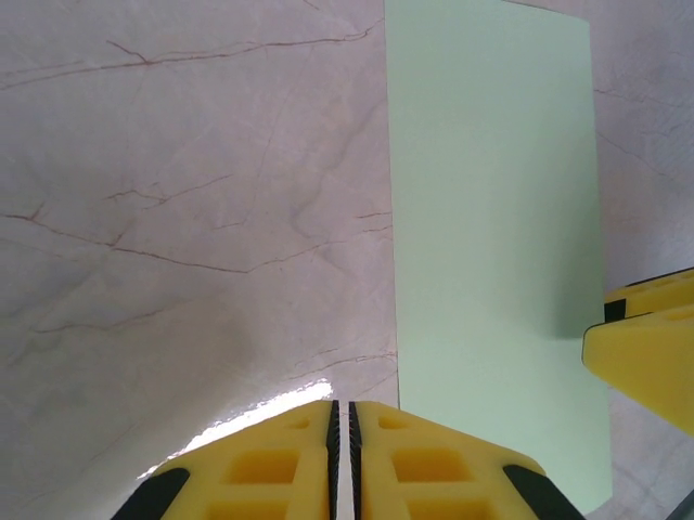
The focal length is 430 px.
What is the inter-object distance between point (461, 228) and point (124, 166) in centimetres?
10.5

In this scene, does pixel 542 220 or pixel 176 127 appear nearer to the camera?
pixel 176 127

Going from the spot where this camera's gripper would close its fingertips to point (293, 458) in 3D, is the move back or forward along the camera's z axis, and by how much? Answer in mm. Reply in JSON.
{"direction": "back", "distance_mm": 25}

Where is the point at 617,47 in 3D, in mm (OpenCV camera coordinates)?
(126, -98, 192)

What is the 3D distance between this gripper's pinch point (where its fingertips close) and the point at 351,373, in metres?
0.034

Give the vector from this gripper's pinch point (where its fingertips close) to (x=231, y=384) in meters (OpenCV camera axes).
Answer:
(-0.028, -0.004, 0.014)

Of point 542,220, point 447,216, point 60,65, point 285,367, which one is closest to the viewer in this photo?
point 60,65

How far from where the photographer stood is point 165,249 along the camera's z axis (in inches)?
3.74

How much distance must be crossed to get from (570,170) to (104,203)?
0.176m

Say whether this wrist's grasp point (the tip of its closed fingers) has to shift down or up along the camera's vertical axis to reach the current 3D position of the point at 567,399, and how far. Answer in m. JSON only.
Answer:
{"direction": "down", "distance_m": 0.029}

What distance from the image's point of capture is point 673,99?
0.748 feet

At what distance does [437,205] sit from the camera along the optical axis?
0.456 ft

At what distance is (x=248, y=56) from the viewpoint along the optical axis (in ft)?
0.333

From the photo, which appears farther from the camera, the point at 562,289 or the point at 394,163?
the point at 562,289

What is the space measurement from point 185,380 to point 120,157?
0.171ft

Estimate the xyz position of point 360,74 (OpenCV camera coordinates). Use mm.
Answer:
(6, -52, 119)

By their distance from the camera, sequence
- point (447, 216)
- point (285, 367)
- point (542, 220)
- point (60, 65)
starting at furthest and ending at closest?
point (542, 220) > point (447, 216) > point (285, 367) > point (60, 65)

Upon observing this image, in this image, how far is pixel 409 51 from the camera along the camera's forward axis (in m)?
0.128

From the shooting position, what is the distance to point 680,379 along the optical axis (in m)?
0.123

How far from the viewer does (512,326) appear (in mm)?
167

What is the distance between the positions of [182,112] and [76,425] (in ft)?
0.233

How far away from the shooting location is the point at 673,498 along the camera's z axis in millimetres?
280

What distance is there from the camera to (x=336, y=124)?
0.381 ft

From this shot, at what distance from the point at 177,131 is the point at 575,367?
0.194 meters

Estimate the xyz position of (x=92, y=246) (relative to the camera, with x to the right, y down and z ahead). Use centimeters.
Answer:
(-5.1, -0.3, 8.7)

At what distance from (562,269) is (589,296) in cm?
2.9
